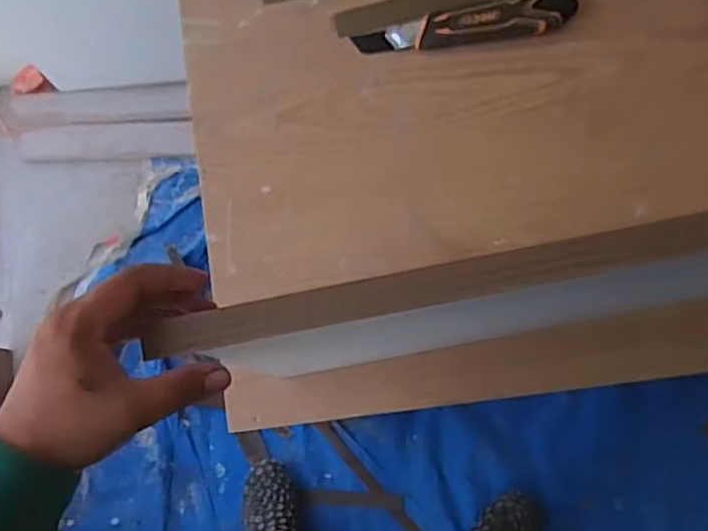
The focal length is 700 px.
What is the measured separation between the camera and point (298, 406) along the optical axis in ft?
2.382

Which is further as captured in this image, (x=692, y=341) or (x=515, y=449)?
(x=515, y=449)

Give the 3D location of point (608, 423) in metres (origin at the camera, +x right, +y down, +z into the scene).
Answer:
(0.475, 0.299, 1.282)

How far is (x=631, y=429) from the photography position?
4.160ft

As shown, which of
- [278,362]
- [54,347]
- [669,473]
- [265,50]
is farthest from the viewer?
[669,473]

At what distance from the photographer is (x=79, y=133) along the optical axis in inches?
58.03

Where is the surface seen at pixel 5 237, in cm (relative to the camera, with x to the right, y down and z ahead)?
(-71.3, -5.3, 142.6)

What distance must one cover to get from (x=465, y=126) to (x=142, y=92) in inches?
38.16

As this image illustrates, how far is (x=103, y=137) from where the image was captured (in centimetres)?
145.6

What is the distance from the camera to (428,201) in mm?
754

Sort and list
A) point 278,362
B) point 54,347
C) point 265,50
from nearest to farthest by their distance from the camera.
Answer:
point 54,347 → point 278,362 → point 265,50

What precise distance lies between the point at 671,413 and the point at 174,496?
36.97 inches

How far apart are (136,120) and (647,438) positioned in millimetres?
1179

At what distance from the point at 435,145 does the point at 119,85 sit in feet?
3.328

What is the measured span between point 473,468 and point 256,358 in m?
0.714

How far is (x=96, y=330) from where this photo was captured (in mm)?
371

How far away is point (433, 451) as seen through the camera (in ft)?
4.230

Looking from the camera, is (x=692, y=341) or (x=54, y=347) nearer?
(x=54, y=347)

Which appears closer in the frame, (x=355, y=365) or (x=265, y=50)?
(x=355, y=365)

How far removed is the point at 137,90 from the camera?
1523mm

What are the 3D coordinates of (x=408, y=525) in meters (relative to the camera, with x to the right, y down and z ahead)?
(0.102, 0.492, 1.265)

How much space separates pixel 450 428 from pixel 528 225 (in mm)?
653

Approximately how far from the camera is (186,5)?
2.652 ft
